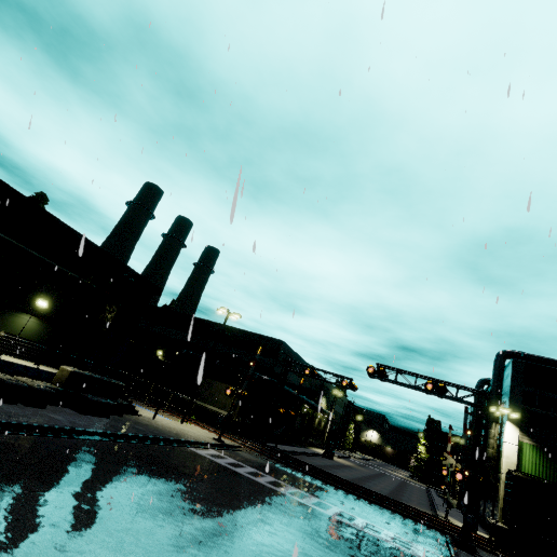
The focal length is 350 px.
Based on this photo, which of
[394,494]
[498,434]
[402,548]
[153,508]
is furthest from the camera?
[394,494]

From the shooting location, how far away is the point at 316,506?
59.5 feet

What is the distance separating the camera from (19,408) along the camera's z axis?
15.3 meters

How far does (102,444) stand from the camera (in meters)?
15.5

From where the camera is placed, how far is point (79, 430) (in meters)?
15.3

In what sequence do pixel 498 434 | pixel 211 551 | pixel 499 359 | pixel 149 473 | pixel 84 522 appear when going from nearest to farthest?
1. pixel 84 522
2. pixel 211 551
3. pixel 149 473
4. pixel 498 434
5. pixel 499 359

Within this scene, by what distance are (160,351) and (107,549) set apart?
135ft

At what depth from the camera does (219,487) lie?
50.1 feet

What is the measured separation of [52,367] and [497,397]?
117ft

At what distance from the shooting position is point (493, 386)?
32309 millimetres

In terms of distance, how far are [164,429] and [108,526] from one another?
15729 mm

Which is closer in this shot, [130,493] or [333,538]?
[130,493]

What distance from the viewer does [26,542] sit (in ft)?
22.5

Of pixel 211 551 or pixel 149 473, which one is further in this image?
pixel 149 473

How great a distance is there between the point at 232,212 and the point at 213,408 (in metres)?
36.9

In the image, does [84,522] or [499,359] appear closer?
[84,522]

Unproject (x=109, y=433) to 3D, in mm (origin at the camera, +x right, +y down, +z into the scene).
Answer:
(-7787, 7239, 16712)

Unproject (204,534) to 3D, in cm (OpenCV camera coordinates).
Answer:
(-201, 716, 993)

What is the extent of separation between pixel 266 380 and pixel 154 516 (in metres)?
29.1

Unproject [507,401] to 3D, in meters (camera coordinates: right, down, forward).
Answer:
(21.16, 11.33, 30.93)

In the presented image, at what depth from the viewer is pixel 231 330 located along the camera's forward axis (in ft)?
145

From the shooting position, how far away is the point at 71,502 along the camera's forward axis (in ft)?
29.8

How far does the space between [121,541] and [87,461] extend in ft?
18.2
